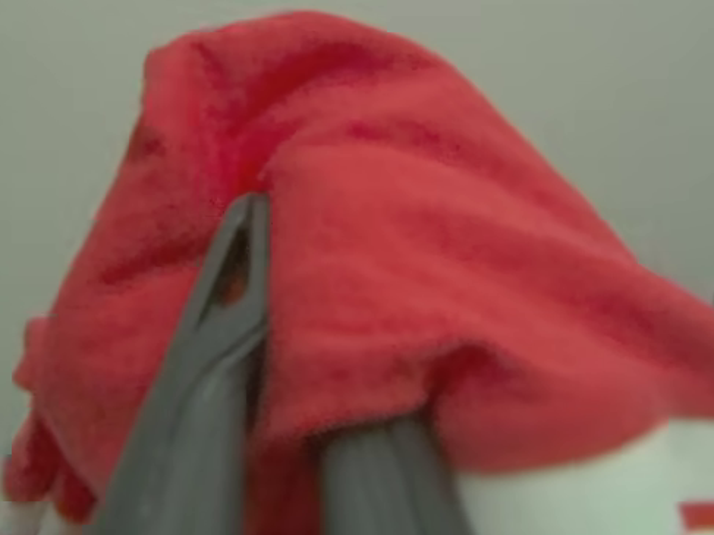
Q: How far from the camera would you say the spot at (x=27, y=74) is?
(A) 18.8 inches
(B) 41.2 inches
A: A
Q: what is distance between the spot at (x=27, y=74) and the spot at (x=5, y=343)
(A) 8.6 inches
(B) 2.6 inches
(C) 4.7 inches
(D) 1.4 inches
A: A
Q: the depth at the spot at (x=74, y=154)?
(A) 36.1 inches
(B) 20.6 inches
(C) 11.7 inches
(D) 63.4 inches
A: B
Q: camera to the spot at (x=701, y=277) distance pls
(A) 195.1 inches
(B) 119.9 inches
(C) 45.3 inches
(D) 73.7 inches
A: C
Q: Looking at this photo, what's the depth of the spot at (x=651, y=135)?
(A) 67.6 inches
(B) 36.7 inches
A: B
Q: Can you measure the spot at (x=94, y=40) to the spot at (x=74, y=154)?
(A) 2.4 inches
(B) 1.7 inches
(C) 3.5 inches
A: C
Q: How far from the spot at (x=701, y=277) is the spot at (x=18, y=19)?
(A) 15.9 inches
(B) 41.0 inches
(C) 25.6 inches
A: B
